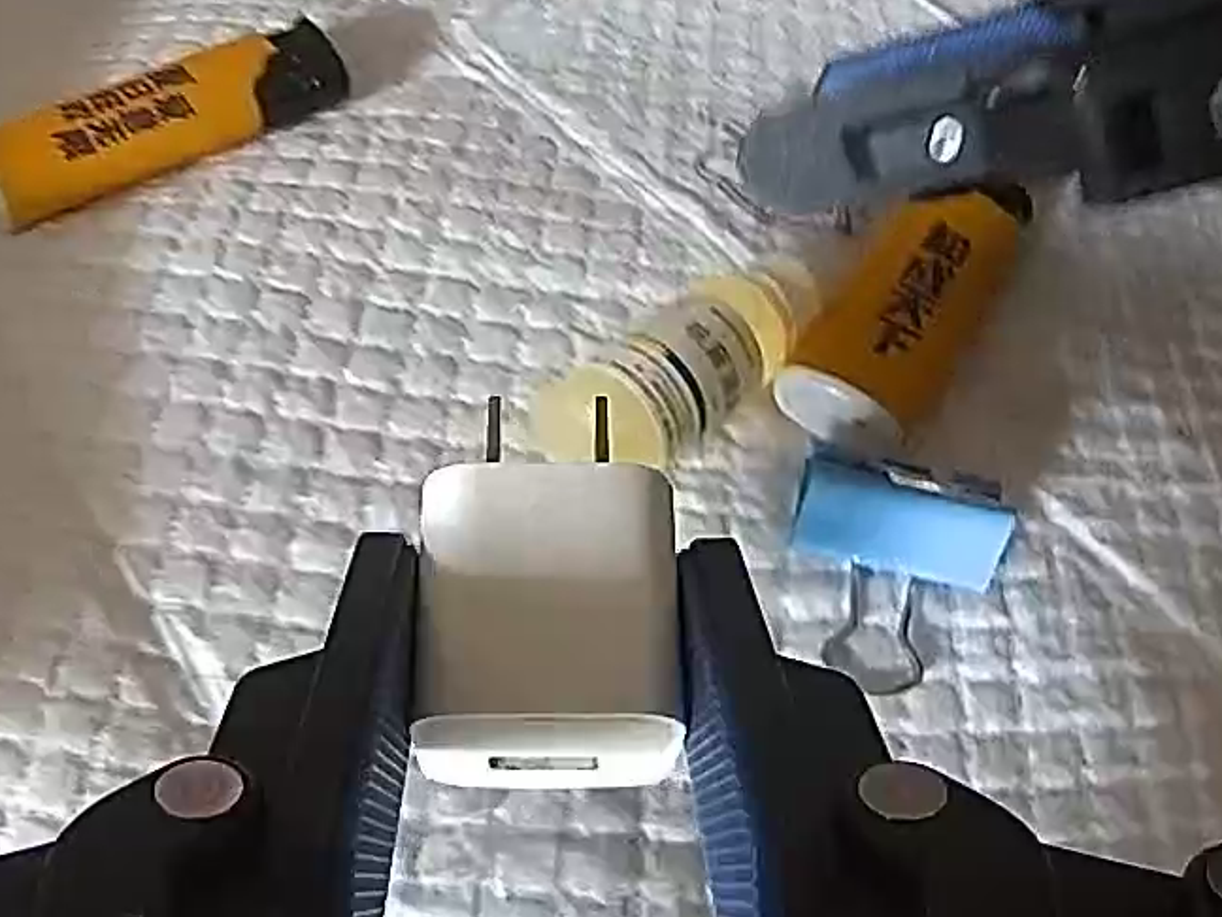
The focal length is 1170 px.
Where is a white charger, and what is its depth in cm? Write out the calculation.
Position in the image: (549, 568)
Opposite edges: (544, 788), (561, 462)
Span in pixels = sqrt((561 - 544)^2 + (788 - 462)^2) = 326 px
Physical span: about 3.5 cm
Depth = focal length * physical span / span in pixels = 1170 * 3.5 / 326 = 12.6 cm
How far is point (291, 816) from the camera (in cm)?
7.7
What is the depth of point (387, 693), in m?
0.097
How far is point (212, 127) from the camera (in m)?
0.222
